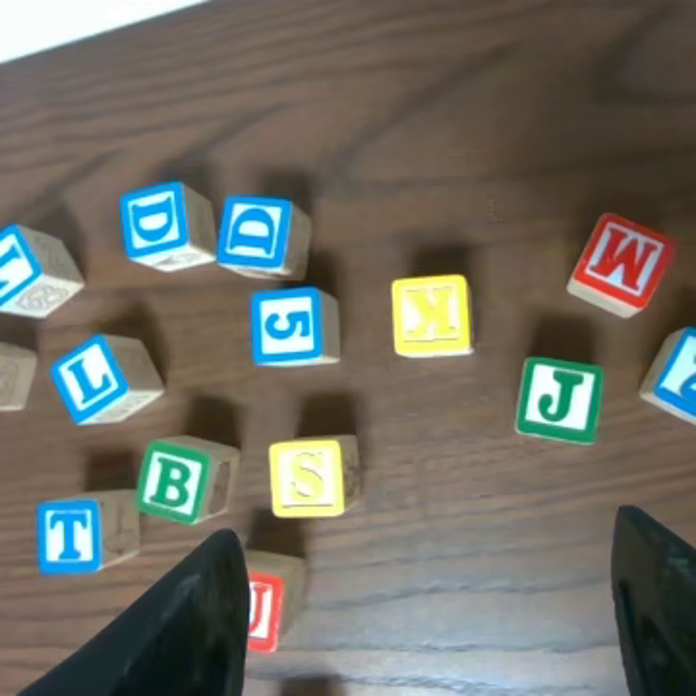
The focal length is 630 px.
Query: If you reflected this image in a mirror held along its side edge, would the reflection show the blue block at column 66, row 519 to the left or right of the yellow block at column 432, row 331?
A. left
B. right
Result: B
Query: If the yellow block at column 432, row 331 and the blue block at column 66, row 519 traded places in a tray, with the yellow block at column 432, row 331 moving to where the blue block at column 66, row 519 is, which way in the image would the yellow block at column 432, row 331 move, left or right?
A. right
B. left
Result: B
